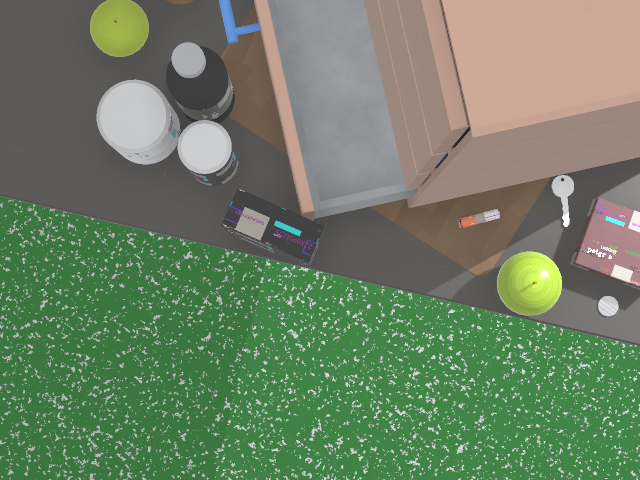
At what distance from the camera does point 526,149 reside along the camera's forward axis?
108.2 centimetres

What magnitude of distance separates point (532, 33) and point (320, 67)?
606 mm

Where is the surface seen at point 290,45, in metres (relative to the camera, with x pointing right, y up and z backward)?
(-0.032, 0.208, -1.493)

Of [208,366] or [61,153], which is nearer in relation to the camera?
[61,153]

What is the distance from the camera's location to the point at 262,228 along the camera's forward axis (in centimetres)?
133.4

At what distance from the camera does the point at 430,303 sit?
95.01 inches

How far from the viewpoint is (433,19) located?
0.912 m

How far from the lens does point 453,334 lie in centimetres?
241.1

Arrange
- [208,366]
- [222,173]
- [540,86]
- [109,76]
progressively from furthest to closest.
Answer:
[208,366]
[109,76]
[222,173]
[540,86]

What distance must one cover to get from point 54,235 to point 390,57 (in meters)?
1.324

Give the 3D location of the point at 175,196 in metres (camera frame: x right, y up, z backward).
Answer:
(-0.155, 0.047, -1.493)

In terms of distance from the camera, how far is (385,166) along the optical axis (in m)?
1.487

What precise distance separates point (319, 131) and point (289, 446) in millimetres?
1026

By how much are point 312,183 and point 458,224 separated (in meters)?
0.199

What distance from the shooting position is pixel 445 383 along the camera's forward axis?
240.6 cm

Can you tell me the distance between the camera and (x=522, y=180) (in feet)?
4.759
